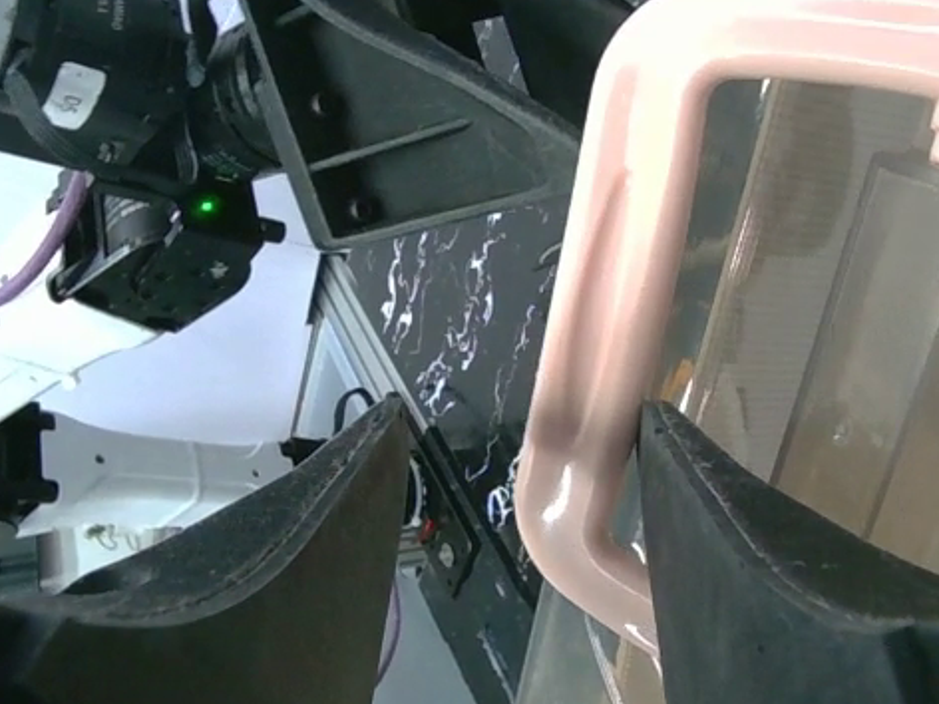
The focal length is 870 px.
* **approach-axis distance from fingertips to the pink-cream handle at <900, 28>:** 3.2cm
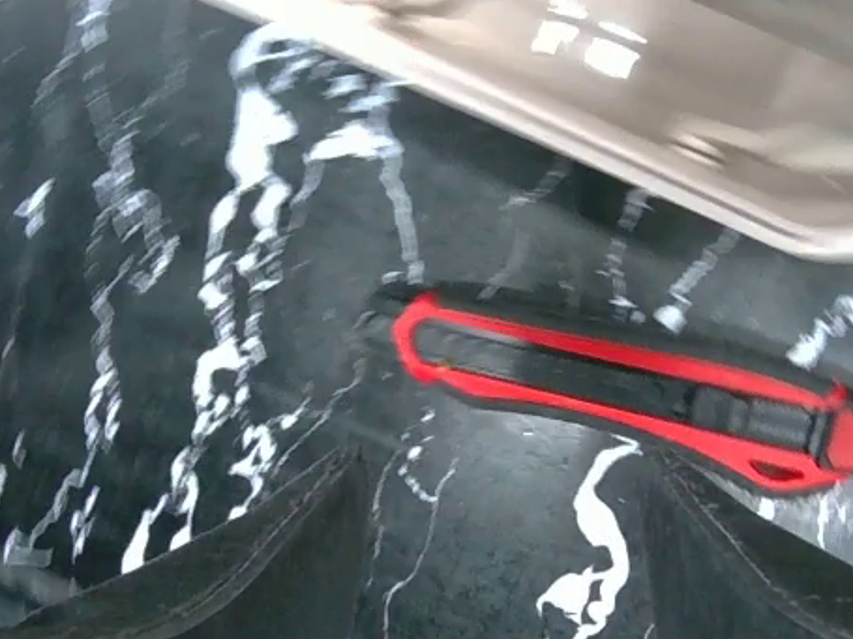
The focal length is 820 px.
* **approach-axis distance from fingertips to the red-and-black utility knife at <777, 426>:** 5.5cm
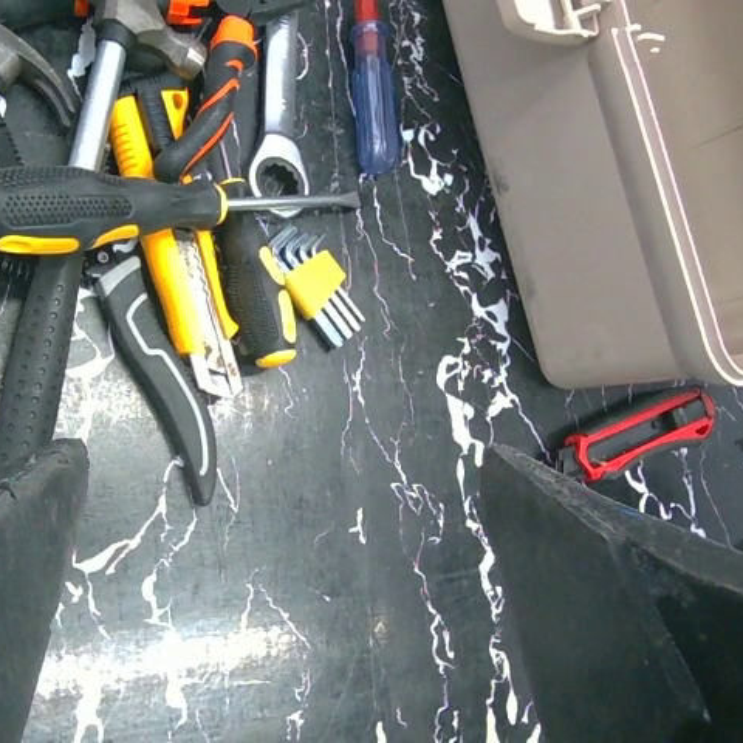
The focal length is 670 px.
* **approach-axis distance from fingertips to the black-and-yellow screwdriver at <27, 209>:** 9.4cm
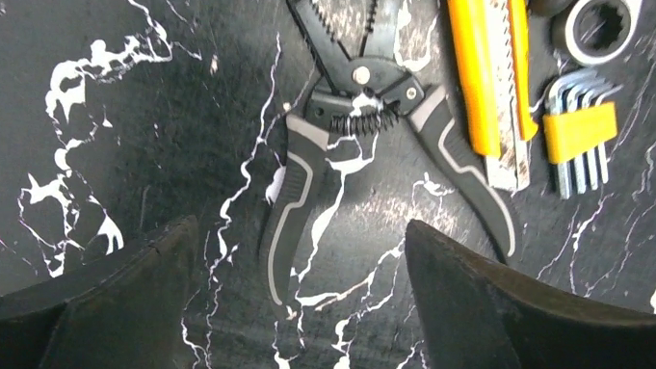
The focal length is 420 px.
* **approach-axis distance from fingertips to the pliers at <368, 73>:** 7.1cm
